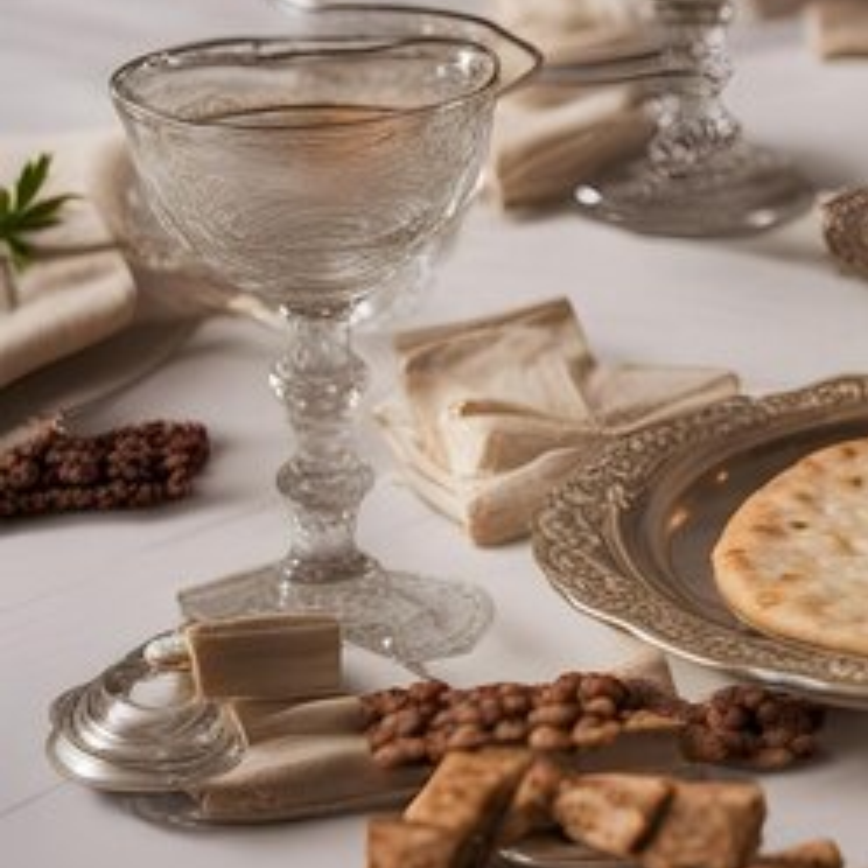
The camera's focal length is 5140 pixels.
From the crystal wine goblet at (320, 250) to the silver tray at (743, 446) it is 0.15 m.
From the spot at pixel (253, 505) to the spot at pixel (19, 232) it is 0.20 m.
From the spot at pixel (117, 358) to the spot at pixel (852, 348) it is 0.24 m.
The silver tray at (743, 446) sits 1.52 m from the camera.
